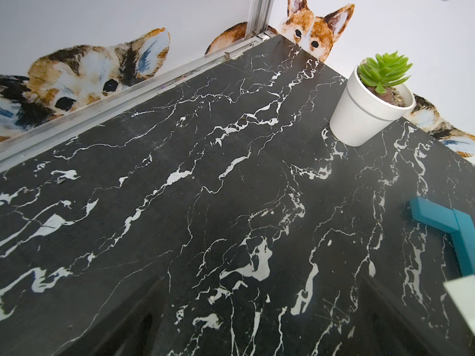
The width of the teal block located at (435, 215) is 33 millimeters.
